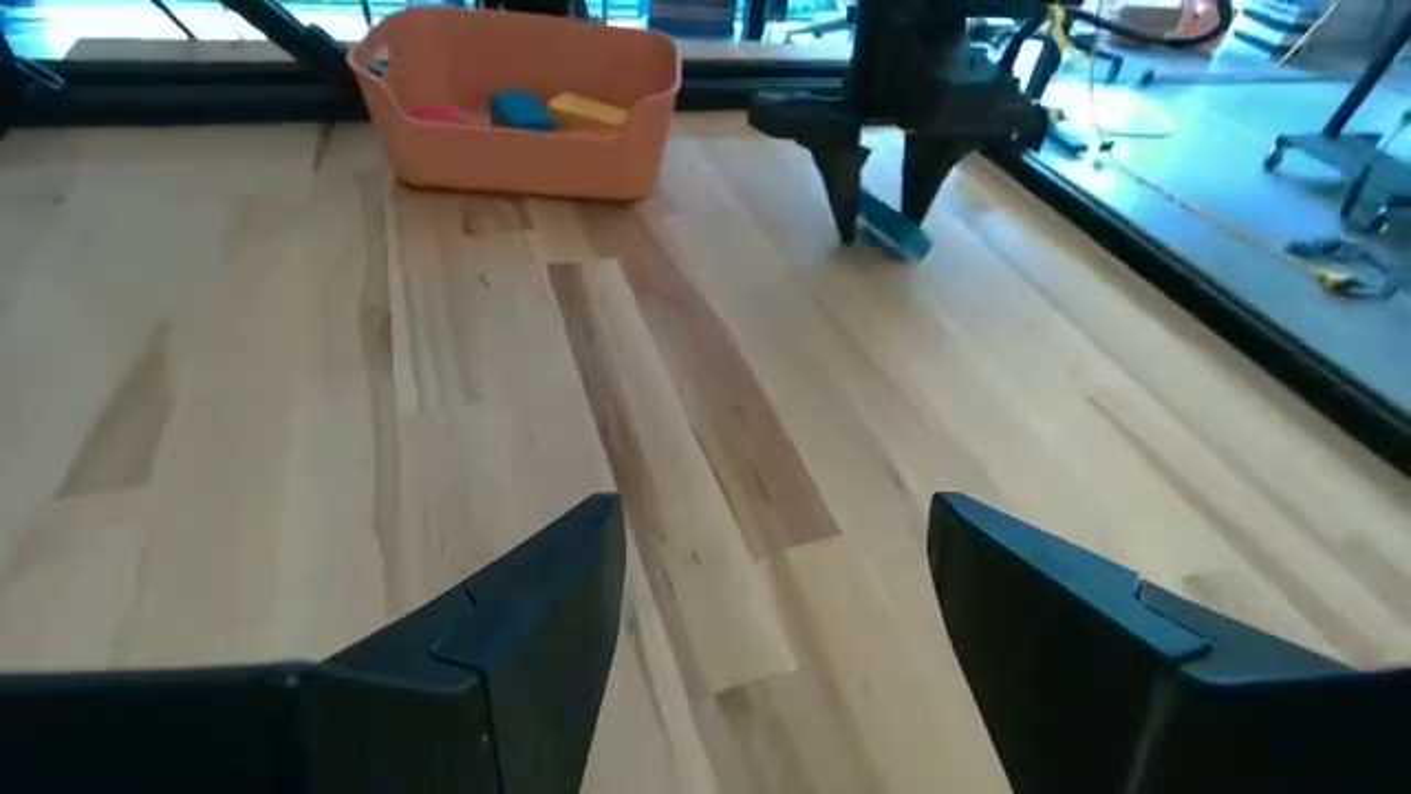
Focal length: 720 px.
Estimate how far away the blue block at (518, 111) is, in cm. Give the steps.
Physical size: about 4.2 cm
Edge pixels: (490, 111), (547, 111)
Size in the image = 547 - 490 = 57 px
Depth = focal length * physical size / size in the image = 720 * 4.2 / 57 = 53.1 cm
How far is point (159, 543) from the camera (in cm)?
26.8
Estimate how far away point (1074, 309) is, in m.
0.468
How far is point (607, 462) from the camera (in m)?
0.325
